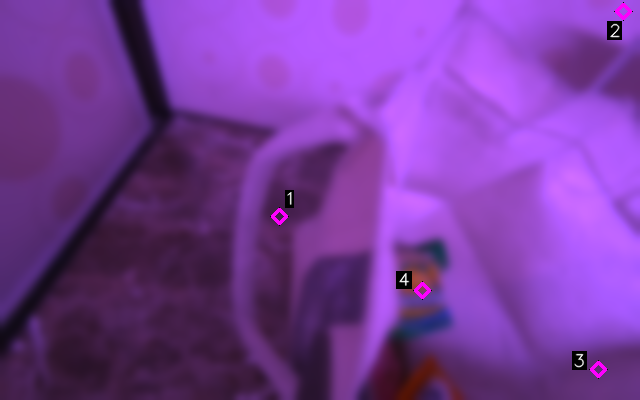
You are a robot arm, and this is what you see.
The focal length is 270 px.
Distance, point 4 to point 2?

About 48.6 cm

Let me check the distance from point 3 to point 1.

About 36.8 cm

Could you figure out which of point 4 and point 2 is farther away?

Point 2

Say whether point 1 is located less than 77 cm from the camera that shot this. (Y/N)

Y

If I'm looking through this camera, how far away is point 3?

About 20.6 cm

